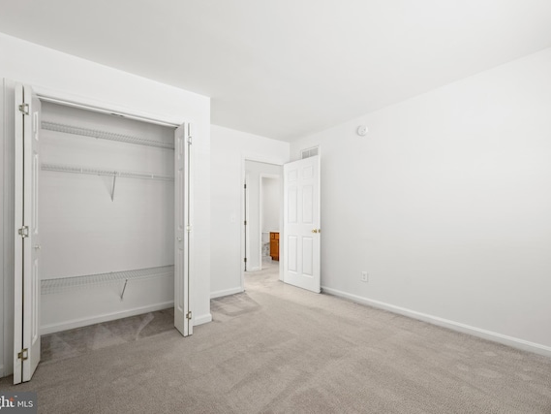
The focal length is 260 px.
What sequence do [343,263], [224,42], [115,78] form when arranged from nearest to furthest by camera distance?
1. [224,42]
2. [115,78]
3. [343,263]

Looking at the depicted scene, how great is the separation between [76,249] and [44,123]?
4.55 ft

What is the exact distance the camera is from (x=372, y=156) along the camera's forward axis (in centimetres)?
367

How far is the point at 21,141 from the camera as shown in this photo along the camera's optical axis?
1.96m

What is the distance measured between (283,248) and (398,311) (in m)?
2.21

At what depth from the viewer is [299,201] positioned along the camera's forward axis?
4571mm

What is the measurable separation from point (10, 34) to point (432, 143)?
13.6 ft

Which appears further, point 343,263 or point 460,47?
point 343,263

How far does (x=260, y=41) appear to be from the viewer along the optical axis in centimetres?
217

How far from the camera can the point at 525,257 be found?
2.38 m

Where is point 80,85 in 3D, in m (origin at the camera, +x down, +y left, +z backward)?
(-1.12, 1.80, -2.44)

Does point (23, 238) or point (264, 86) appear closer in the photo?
point (23, 238)

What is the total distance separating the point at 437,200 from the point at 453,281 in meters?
0.92

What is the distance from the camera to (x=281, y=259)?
16.3 feet

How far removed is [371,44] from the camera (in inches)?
86.4

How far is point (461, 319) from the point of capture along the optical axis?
9.06ft

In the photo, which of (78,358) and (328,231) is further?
(328,231)

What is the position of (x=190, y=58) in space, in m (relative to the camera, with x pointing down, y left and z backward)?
(-1.37, 0.79, -2.42)

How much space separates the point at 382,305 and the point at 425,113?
8.23ft

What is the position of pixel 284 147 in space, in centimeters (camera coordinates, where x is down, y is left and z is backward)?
(-115, -17, -505)

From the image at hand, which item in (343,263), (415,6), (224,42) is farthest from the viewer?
(343,263)

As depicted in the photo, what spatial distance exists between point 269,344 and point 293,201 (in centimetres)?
263

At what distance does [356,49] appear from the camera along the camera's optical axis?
7.46ft
